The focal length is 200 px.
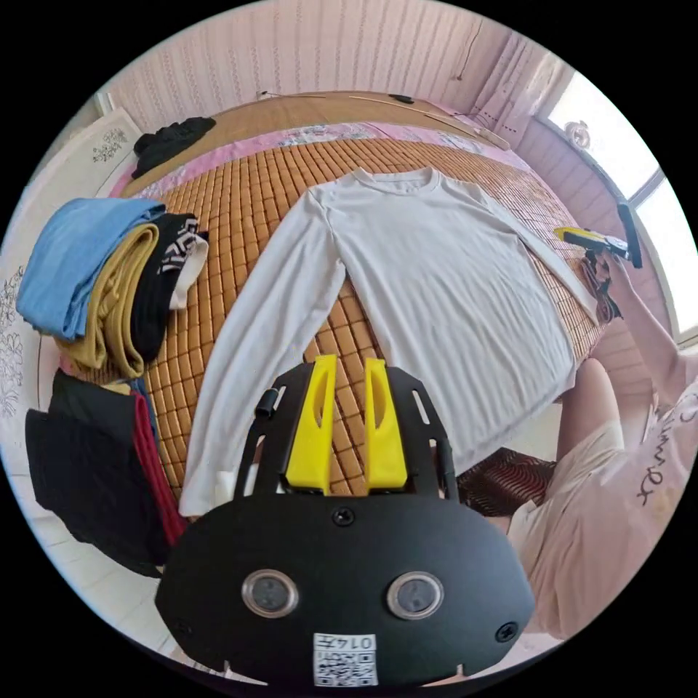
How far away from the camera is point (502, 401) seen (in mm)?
276

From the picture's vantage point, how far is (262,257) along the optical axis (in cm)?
28.8

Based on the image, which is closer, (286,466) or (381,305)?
(286,466)

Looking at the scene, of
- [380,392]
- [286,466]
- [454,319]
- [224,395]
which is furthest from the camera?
[454,319]

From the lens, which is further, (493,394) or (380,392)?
(493,394)

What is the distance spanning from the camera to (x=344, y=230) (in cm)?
31.1

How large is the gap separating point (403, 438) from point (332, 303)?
0.241 meters

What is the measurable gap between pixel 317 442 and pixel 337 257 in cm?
29.7

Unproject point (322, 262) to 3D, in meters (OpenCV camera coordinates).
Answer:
(-0.046, -0.147, 0.299)

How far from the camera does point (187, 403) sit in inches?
9.51

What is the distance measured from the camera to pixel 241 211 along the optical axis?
0.315 m

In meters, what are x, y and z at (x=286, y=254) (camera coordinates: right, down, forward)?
(-0.104, -0.163, 0.296)

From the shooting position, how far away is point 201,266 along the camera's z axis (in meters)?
0.267

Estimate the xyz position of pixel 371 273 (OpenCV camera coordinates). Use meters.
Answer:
(0.031, -0.127, 0.297)

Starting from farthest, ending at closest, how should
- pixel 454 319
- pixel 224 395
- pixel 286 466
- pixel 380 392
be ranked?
1. pixel 454 319
2. pixel 224 395
3. pixel 380 392
4. pixel 286 466

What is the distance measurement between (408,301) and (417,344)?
0.067m

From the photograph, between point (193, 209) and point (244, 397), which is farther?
point (193, 209)

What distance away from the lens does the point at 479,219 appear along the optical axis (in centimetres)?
36.0

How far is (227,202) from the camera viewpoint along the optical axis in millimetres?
320

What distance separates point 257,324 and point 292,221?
0.200 meters

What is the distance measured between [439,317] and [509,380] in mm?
165

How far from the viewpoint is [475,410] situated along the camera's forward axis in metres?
0.269

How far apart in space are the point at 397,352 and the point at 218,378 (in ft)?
0.833
